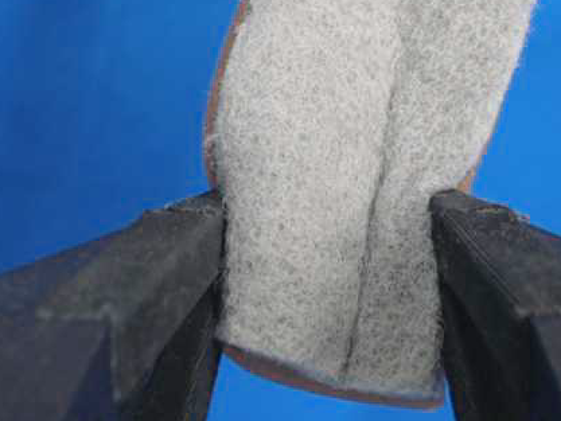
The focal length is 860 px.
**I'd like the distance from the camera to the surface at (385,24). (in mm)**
150 mm or so.

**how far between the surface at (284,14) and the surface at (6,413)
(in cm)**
Just about 9.1 cm.

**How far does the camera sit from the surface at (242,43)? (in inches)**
It's 5.8 in away.

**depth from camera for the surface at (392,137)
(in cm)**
Around 15.0 cm.

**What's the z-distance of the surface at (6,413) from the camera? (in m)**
The surface at (6,413) sits about 0.077 m away.

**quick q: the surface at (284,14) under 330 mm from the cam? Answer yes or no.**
Yes

